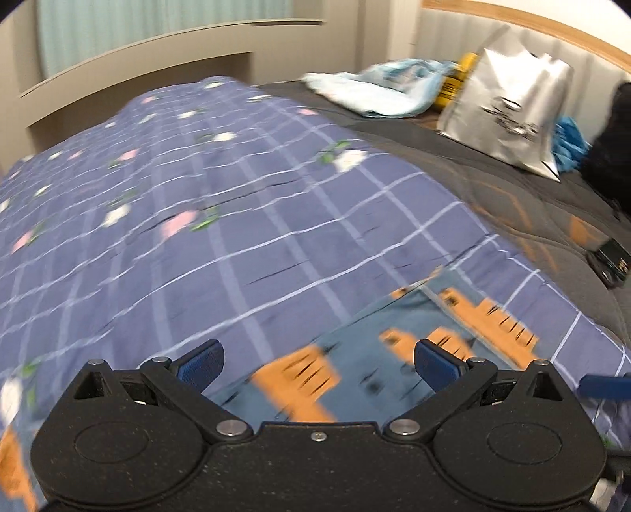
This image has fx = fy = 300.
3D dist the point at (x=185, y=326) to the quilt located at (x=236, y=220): 13 centimeters
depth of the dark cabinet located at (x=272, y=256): Dark cabinet not found
